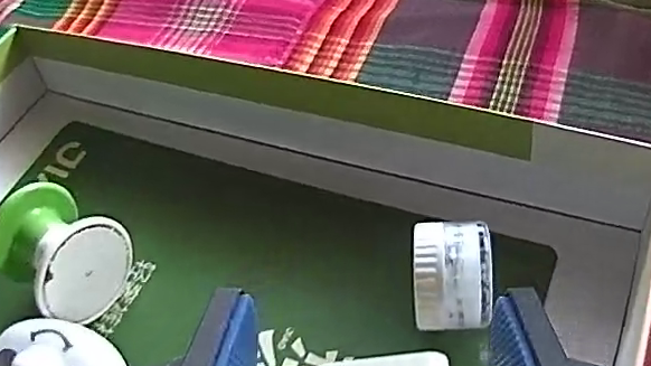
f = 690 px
Can I get the width of the small white jar at <454, 275>? -> 2 centimetres
how far away is the small white jar at <454, 275> from the camera in this shot -> 16 centimetres
